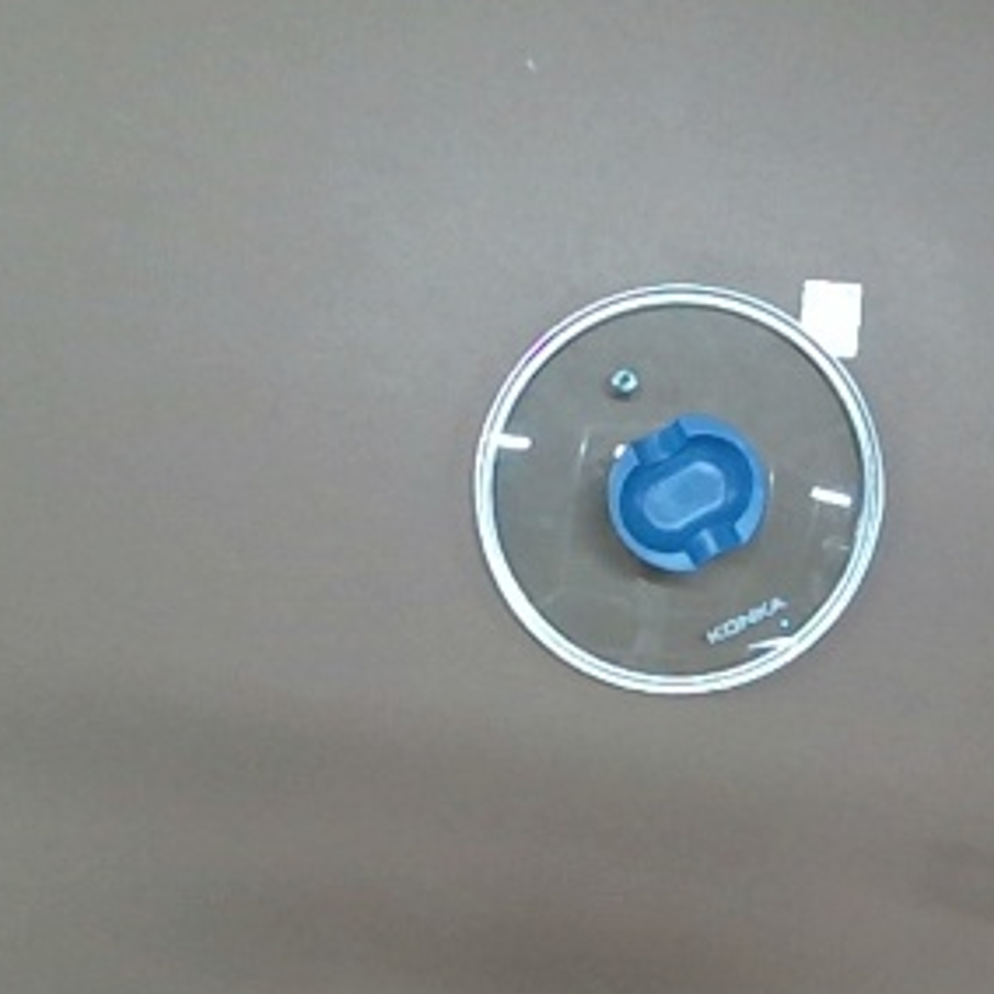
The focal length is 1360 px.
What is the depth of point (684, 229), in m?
0.56
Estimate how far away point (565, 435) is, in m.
0.57
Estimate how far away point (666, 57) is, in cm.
55.1
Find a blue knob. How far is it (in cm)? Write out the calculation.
Position in the image: (687, 495)
Endpoints: (618, 527), (756, 459)
Span in the image = √((756 − 618)² + (527 − 459)²) = 154 px
Real span ≈ 5.9 cm
Depth = focal length × real span ÷ span in the image = 1360 × 5.9 ÷ 154 = 52.1 cm
